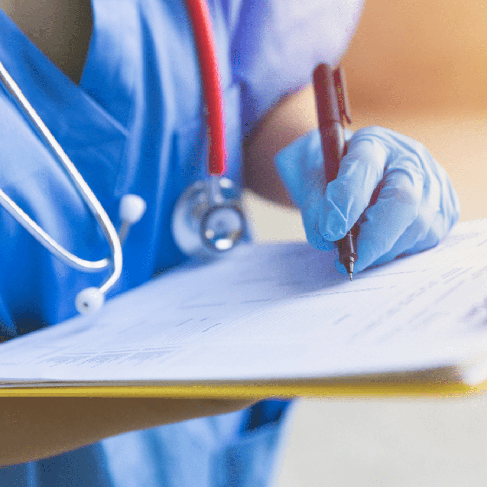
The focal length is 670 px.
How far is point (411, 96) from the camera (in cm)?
46.0
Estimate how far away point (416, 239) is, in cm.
38.1
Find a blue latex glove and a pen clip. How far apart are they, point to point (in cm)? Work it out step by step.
Blue latex glove: pixel (371, 195), depth ~ 38.7 cm
Pen clip: pixel (342, 94), depth ~ 41.0 cm
Gap across the image ~ 6.5 cm
Depth gap = 41.0 - 38.7 = 2.3 cm
Distance = sqrt(gap across the image**2 + depth gap**2) = sqrt(6.5**2 + 2.3**2) = 6.9 cm
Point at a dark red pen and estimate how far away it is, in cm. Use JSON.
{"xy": [334, 141], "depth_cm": 39.5}
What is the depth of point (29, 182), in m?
0.407
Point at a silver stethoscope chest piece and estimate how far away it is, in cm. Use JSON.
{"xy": [208, 218], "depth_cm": 46.7}
